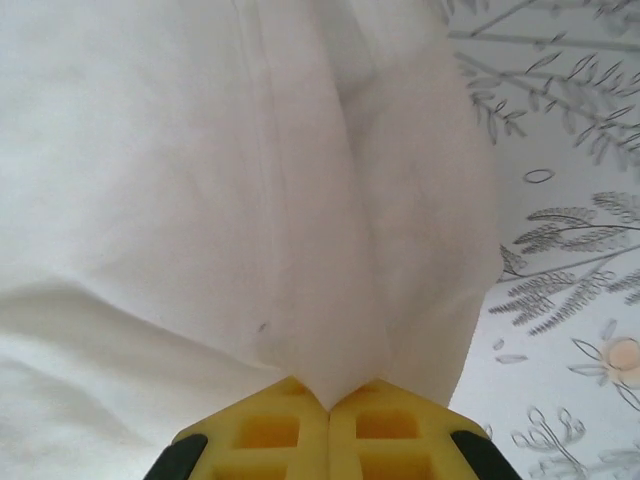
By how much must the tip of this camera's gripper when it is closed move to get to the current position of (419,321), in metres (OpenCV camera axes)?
(0.027, -0.012, 0.021)

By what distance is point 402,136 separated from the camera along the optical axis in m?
0.11

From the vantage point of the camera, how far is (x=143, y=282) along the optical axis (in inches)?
5.11

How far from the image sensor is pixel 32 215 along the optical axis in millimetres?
132

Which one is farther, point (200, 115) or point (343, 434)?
point (200, 115)

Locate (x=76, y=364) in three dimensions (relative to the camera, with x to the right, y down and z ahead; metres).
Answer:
(-0.086, 0.043, 0.134)

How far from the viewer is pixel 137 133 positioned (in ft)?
0.41

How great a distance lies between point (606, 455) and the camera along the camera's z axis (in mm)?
123

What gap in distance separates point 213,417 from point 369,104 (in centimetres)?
8.8

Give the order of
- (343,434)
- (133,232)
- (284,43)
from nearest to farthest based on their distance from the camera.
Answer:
(343,434), (284,43), (133,232)

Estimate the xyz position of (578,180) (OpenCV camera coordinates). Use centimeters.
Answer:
(7.4, -1.7, 11.1)

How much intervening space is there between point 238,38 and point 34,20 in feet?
0.21

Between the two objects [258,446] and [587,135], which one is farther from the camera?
[587,135]

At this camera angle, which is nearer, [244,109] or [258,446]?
[258,446]

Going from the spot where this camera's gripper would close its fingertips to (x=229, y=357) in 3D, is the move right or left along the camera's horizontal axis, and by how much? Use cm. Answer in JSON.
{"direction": "left", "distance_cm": 3.2}

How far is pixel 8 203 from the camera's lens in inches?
5.18

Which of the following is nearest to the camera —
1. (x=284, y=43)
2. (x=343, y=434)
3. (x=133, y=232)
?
(x=343, y=434)

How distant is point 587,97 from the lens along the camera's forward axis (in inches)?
4.24

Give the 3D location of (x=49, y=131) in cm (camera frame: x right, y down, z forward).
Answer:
(-9.0, -3.6, 12.7)

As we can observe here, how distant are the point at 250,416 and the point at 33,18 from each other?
13.4 cm

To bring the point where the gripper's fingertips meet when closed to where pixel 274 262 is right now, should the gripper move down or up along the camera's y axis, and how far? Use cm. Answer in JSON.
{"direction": "up", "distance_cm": 2.9}

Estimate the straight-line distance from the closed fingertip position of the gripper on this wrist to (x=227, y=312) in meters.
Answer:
0.05

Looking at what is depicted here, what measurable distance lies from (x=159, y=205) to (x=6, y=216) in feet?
0.18

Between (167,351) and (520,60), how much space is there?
0.14 meters

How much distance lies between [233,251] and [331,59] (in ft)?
0.21

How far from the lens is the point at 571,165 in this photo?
11.1 cm

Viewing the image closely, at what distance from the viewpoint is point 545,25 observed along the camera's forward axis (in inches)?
4.16
